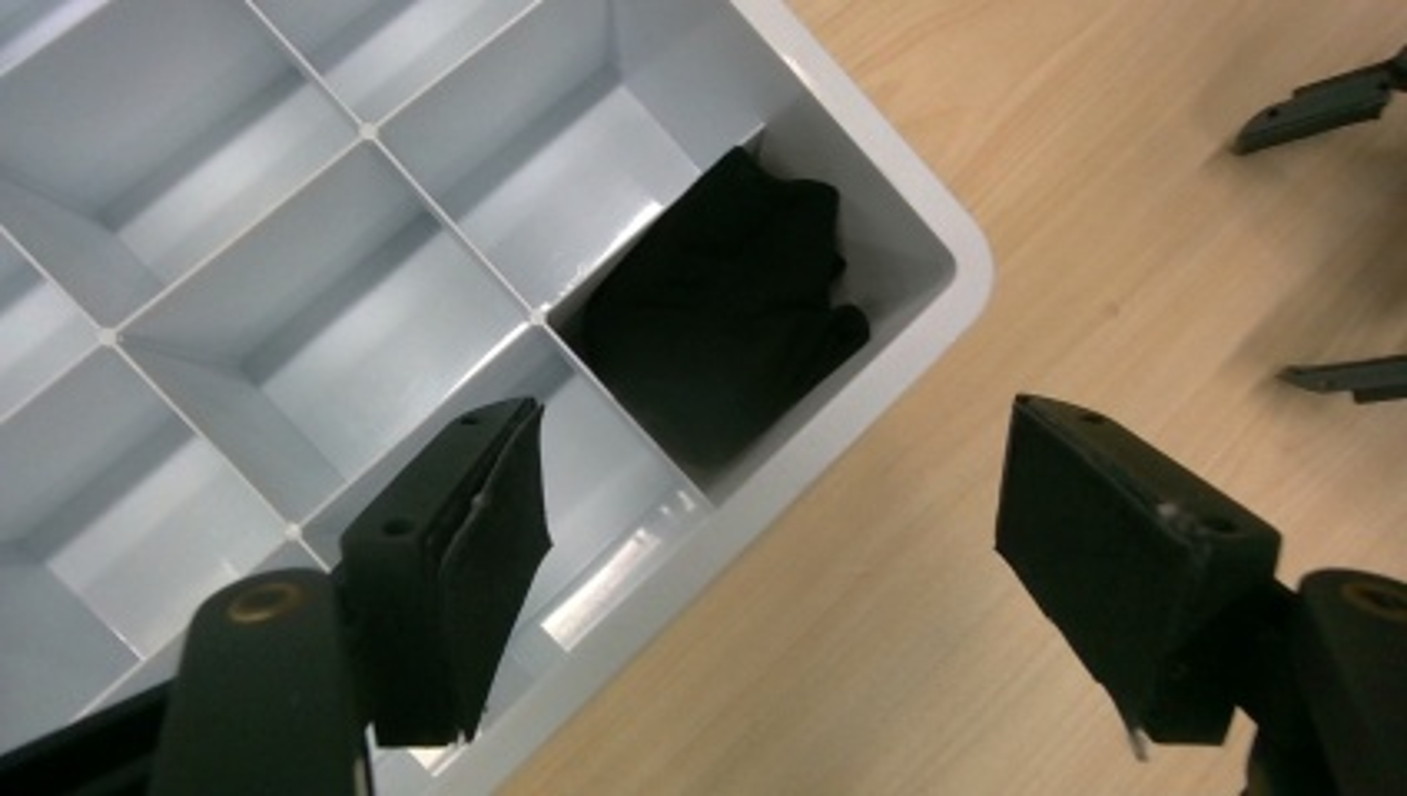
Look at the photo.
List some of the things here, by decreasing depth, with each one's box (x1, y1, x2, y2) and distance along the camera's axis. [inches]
- black folded cloth: [584, 149, 869, 468], 7.2 in
- white plastic organizer box: [0, 0, 992, 793], 6.7 in

